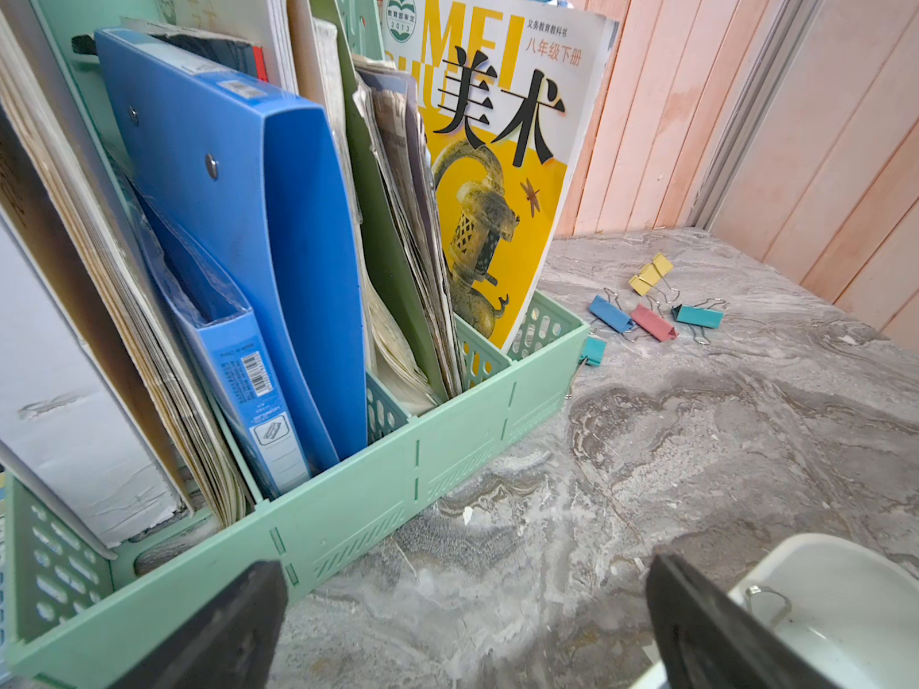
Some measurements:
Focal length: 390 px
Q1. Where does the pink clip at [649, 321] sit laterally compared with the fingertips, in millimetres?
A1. right: 213 mm

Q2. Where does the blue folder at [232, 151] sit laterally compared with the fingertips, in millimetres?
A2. left: 73 mm

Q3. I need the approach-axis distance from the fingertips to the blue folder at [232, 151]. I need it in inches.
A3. 2.9 in

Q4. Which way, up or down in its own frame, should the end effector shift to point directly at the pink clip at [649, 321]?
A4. down

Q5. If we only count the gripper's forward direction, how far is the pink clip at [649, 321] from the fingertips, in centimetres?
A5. 35.1 cm

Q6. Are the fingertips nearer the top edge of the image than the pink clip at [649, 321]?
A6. no

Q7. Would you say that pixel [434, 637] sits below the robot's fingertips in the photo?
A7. yes

